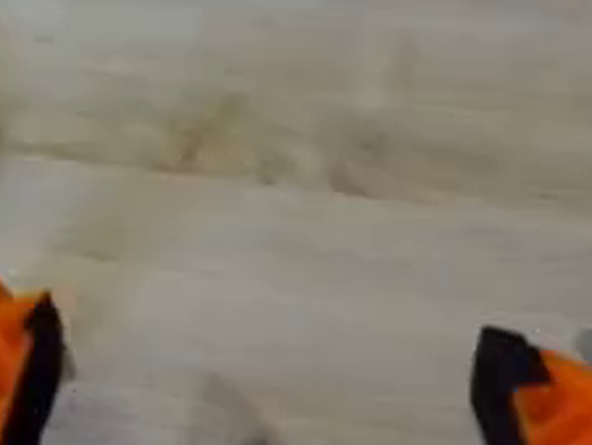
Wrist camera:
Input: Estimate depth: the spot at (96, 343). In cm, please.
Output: 41.2
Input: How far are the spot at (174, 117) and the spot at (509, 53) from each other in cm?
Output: 16.1
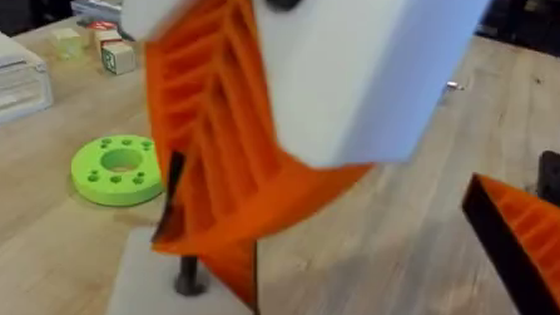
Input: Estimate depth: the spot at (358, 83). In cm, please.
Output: 8.6
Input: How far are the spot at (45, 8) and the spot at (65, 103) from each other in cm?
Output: 245.4
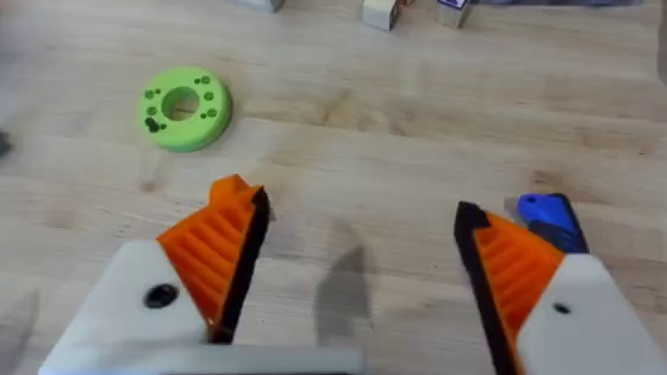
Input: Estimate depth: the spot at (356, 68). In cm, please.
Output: 45.3
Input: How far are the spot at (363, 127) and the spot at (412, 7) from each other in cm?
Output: 15.3
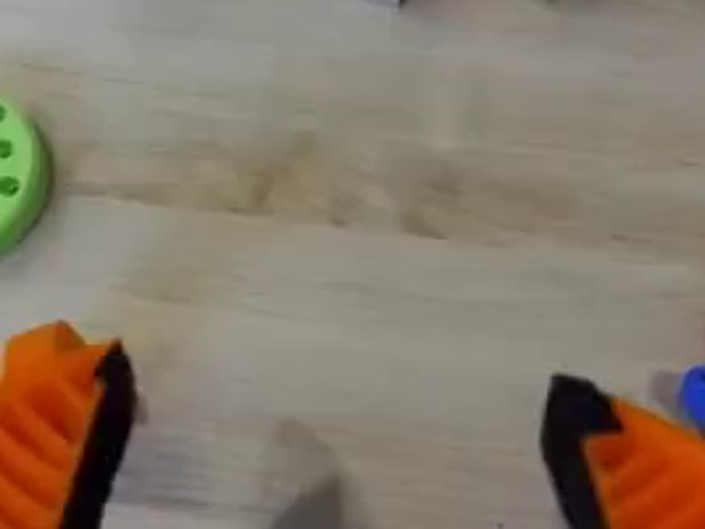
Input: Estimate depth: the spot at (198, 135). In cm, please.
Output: 45.6
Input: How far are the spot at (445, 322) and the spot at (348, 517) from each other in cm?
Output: 9.4
